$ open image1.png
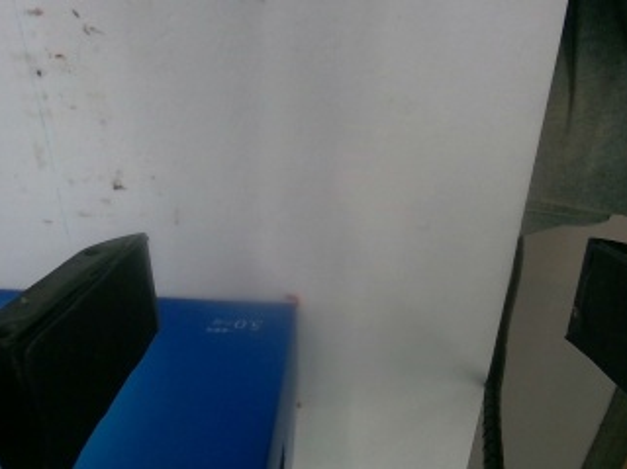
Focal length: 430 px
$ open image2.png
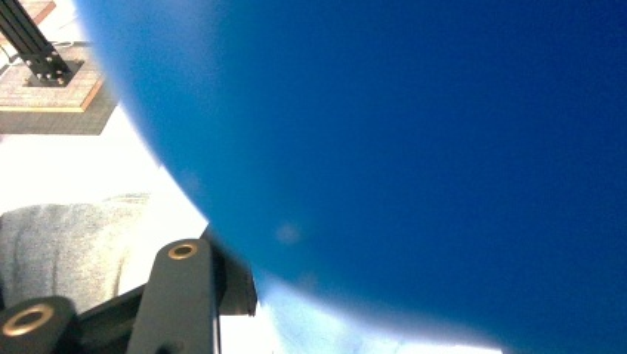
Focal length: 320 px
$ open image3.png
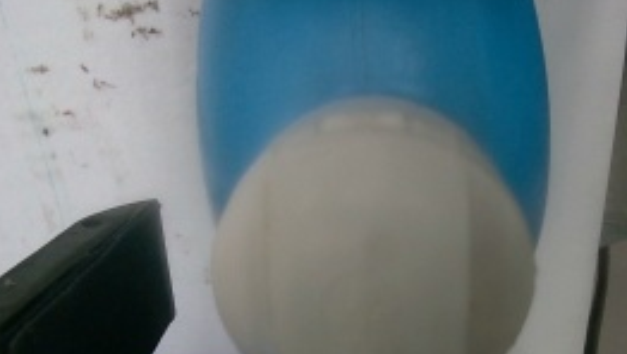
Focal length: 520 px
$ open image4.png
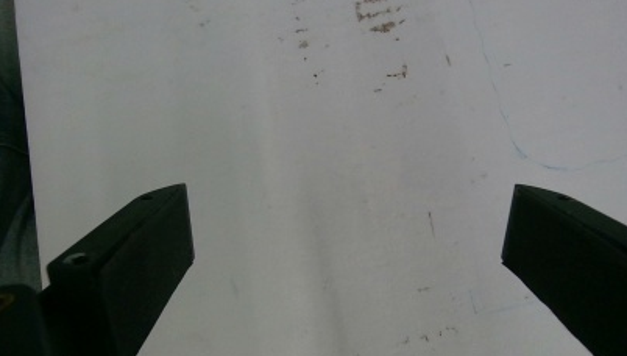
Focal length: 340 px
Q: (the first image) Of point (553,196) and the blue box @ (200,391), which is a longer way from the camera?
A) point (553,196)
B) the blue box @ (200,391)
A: A
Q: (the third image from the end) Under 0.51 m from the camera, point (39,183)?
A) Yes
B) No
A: B
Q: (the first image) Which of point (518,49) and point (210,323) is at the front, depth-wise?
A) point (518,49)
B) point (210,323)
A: A
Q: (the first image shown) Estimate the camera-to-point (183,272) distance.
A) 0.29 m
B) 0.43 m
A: A
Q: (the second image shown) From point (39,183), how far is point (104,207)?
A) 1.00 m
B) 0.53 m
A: A
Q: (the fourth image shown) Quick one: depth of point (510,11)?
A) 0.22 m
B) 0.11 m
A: A
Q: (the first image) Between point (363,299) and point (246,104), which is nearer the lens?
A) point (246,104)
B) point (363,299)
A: A
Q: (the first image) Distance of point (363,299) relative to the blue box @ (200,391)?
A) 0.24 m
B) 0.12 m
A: B
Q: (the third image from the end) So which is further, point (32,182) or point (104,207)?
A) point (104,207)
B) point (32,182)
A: B
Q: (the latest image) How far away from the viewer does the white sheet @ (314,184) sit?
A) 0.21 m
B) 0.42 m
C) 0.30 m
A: A
